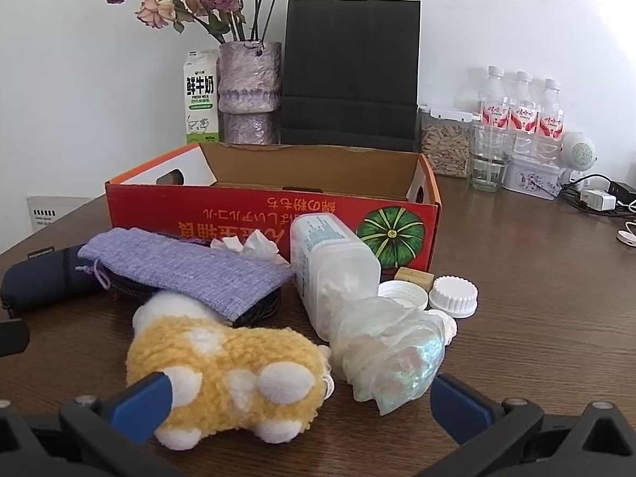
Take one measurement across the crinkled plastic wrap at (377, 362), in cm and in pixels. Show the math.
Real size ≈ 5.5 cm
Edge pixels: (357, 400), (406, 307)
Apparent size = √((406 - 357)² + (400 - 307)²) = 105 px
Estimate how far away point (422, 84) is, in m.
0.711
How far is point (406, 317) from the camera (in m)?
0.196
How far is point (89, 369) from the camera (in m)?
0.238
